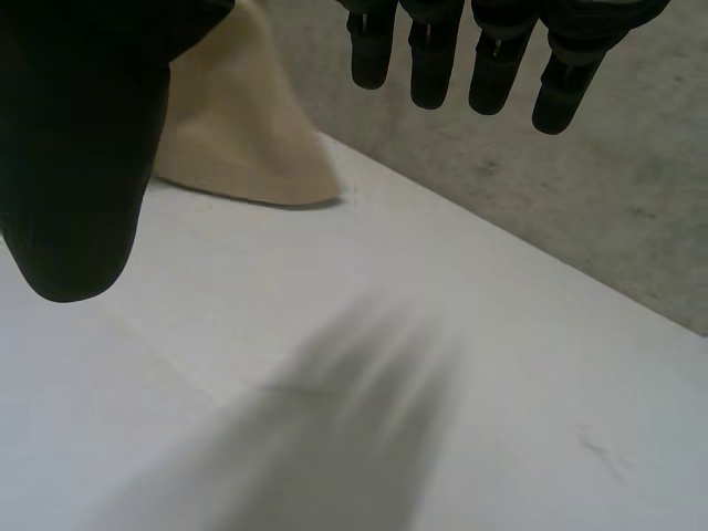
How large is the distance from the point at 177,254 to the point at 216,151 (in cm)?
14.7

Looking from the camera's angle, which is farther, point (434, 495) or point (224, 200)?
point (224, 200)

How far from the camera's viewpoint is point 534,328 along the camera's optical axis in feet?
1.363

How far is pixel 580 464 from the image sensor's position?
0.898 feet

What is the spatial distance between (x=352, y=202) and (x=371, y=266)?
5.63 inches

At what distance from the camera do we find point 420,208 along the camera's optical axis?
0.603 meters

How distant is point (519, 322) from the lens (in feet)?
1.355

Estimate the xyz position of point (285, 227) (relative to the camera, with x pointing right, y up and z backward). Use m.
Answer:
(-0.061, 0.033, -0.414)

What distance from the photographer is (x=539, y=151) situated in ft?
2.022

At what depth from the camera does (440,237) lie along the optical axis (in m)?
0.538

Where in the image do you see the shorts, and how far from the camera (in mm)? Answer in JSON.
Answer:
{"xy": [238, 123], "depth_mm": 425}

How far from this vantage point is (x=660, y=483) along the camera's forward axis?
0.935 ft

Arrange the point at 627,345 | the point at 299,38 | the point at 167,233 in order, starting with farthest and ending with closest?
1. the point at 299,38
2. the point at 627,345
3. the point at 167,233

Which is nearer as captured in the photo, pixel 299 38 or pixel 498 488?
pixel 498 488

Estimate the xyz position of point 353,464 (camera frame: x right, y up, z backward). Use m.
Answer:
(0.002, -0.101, -0.217)

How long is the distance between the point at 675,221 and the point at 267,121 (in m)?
0.532

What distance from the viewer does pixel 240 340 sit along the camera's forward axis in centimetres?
26.5

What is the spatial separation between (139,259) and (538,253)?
20.81 inches
